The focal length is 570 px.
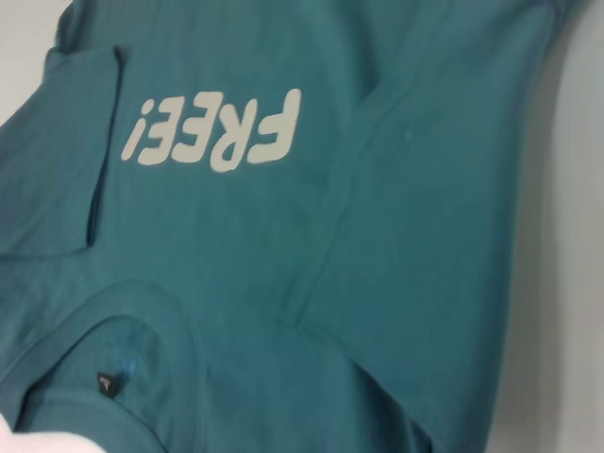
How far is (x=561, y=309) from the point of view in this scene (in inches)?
9.01

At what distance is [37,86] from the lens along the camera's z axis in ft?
1.989

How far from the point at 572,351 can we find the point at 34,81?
0.595m

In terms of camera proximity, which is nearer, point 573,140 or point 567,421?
point 567,421

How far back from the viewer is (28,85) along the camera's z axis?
0.625 m

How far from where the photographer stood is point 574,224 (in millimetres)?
235

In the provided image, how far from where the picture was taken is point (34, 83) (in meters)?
0.615

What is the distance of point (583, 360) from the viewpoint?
0.716ft

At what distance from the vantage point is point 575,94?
250 millimetres

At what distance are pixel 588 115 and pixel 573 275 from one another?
0.227ft

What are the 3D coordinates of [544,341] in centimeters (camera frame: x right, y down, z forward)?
(9.4, 4.4, 22.9)

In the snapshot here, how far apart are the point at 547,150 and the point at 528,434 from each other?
118mm

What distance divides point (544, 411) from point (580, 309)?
4.2cm

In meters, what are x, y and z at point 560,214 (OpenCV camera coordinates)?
(0.105, -0.006, 0.240)

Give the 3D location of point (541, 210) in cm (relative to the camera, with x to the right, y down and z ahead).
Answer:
(9.9, -0.8, 24.5)

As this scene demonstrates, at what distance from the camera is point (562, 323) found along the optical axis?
0.744 feet

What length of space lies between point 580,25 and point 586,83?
3.0cm

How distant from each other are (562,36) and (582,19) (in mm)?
11

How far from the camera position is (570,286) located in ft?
0.752
